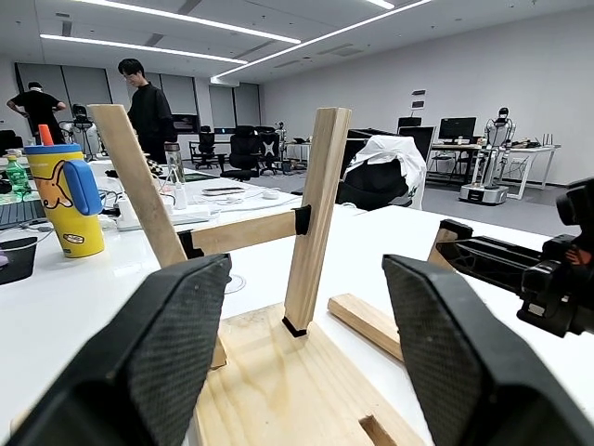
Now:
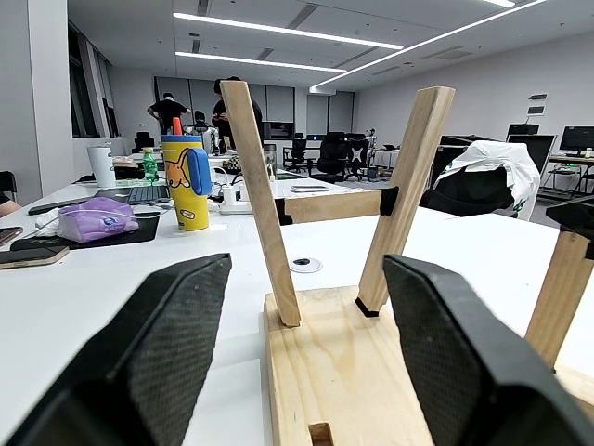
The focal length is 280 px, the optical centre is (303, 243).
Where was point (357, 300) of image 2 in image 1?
[284, 320]
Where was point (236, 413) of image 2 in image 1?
out of view
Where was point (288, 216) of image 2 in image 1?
[197, 250]
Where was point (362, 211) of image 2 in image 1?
[278, 233]
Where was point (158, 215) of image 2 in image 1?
[34, 242]
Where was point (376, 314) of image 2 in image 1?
[304, 332]
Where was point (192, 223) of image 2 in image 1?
[82, 248]
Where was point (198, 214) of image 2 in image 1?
[88, 236]
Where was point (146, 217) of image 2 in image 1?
[18, 248]
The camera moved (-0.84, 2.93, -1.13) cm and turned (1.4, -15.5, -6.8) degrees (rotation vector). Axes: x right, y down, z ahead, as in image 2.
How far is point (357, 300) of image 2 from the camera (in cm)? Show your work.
Same point in image 1: (284, 320)
Lens distortion: small
Corrected for the turn = (284, 320) rotated by (-1.4, 15.5, 6.8) degrees = (351, 330)
Parallax in y = 330 - 300 = 30 px
Pixels from centre = 330 - 243 = 87 px
Depth = (focal length * move down - pixels from centre * move ahead) / parallax = (280 * 2.93 - 87 * (-1.13)) / 30 = (820.4 - (-98.31)) / 30 = 918.71 / 30 = 30.6 cm
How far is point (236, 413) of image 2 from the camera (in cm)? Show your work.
Same point in image 1: out of view, so can't triangulate
Depth by eye ~ 21.0 cm
